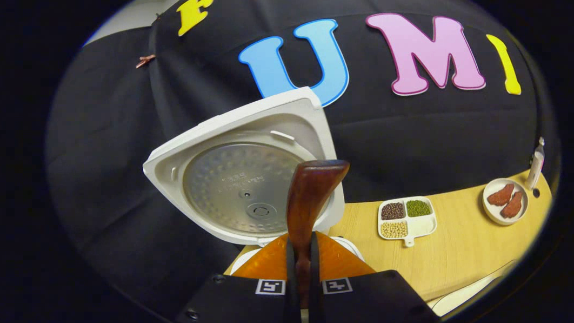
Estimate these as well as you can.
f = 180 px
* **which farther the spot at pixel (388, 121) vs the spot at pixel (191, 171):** spot at pixel (388, 121)
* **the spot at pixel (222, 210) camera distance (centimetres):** 23
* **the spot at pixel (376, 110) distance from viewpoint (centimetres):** 42
